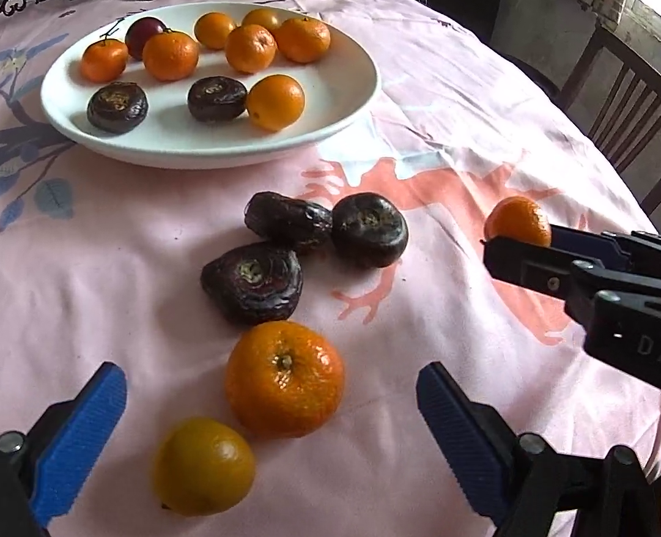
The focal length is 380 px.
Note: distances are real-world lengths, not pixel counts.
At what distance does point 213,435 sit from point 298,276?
3.05 inches

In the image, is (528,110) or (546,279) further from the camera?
(528,110)

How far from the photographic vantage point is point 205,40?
0.27 m

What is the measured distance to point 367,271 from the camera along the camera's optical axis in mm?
193

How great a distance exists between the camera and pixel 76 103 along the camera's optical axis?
0.20 m

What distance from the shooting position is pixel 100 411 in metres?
0.09

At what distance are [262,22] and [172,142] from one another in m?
0.16

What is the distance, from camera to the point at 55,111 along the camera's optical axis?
0.17 m

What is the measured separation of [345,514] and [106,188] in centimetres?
21.0

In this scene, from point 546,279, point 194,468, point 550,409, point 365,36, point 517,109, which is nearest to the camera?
point 194,468

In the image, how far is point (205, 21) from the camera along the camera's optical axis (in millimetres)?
265

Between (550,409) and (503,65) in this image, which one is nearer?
(550,409)

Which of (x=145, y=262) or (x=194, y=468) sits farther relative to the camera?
(x=145, y=262)

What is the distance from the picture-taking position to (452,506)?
5.15 inches

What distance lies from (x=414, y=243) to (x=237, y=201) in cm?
10.2

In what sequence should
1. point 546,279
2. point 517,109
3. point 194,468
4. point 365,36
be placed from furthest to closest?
point 365,36 > point 517,109 > point 546,279 > point 194,468

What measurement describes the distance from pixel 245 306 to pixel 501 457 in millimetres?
111

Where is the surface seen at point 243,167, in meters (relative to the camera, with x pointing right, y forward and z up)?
(-0.051, 0.216, 0.061)

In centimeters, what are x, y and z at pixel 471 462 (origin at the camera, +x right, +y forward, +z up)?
(3.7, 8.1, -4.8)

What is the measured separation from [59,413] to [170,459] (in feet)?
0.14

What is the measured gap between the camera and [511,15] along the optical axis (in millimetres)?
1197

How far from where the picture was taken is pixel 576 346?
18.7 centimetres

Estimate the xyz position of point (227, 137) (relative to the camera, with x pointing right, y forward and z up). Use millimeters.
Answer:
(-63, 220, 83)
